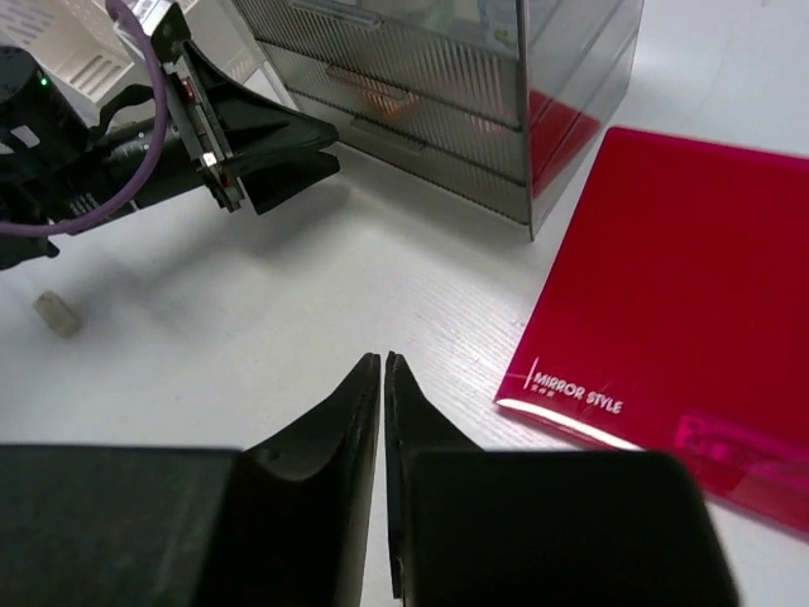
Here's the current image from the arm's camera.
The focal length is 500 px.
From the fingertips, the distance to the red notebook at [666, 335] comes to 233mm.
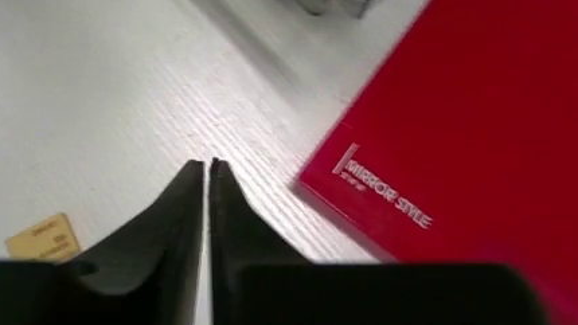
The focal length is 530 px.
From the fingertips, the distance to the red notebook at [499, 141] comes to 229mm.
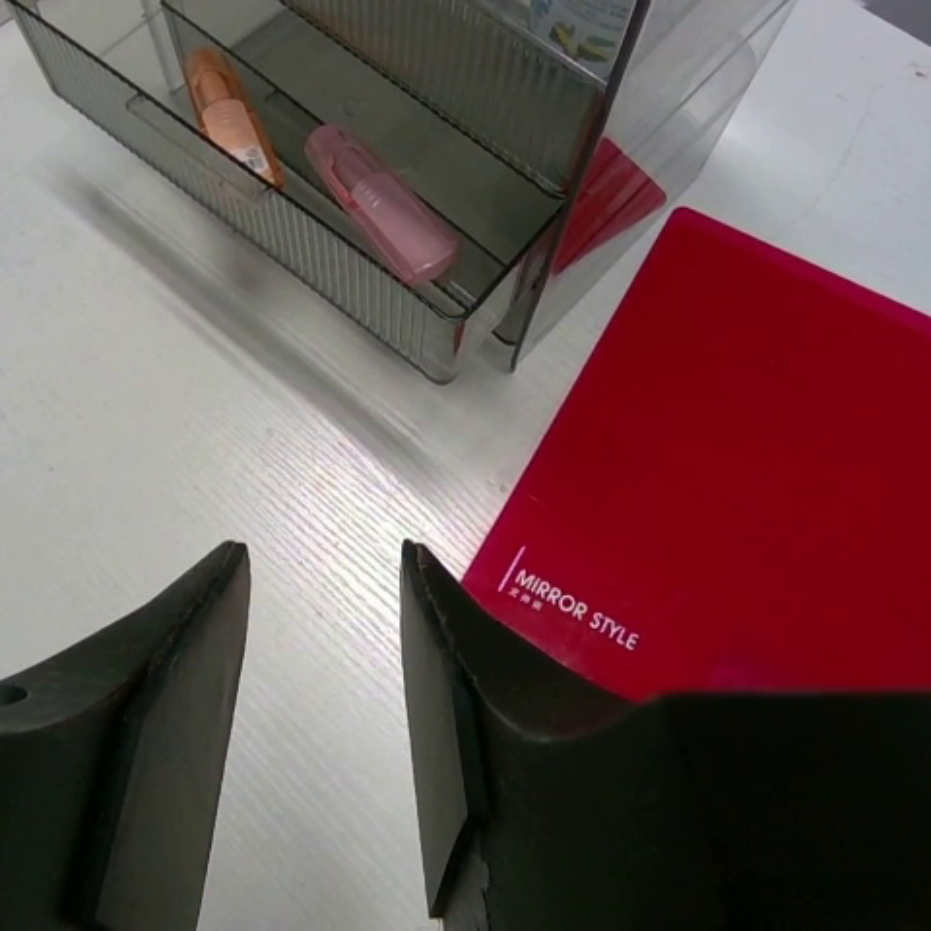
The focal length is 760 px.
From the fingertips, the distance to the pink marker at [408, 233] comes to 189mm.
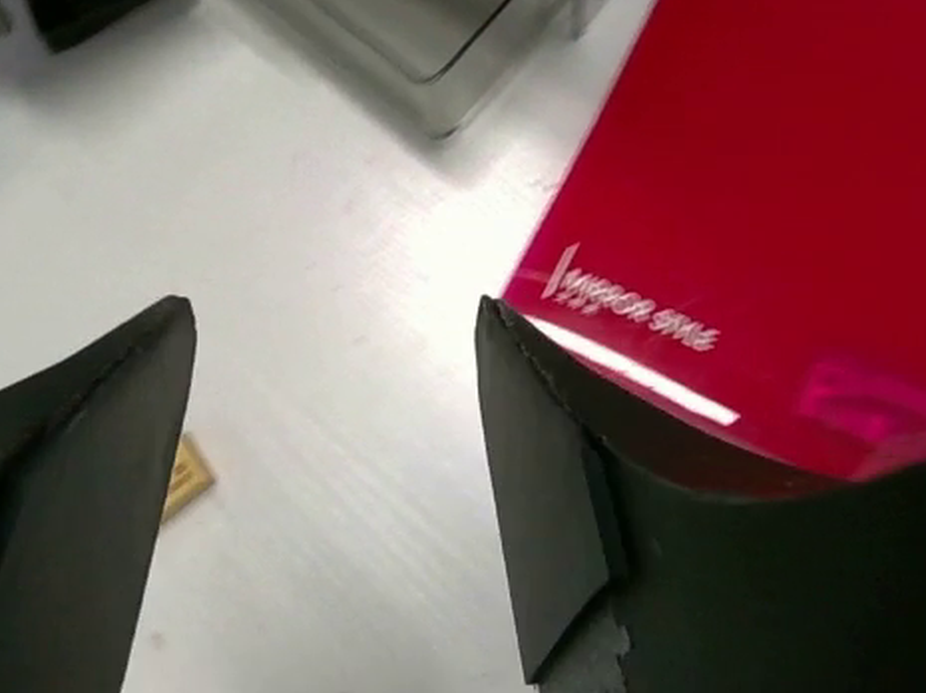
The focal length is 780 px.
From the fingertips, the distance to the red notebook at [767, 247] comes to 195mm.
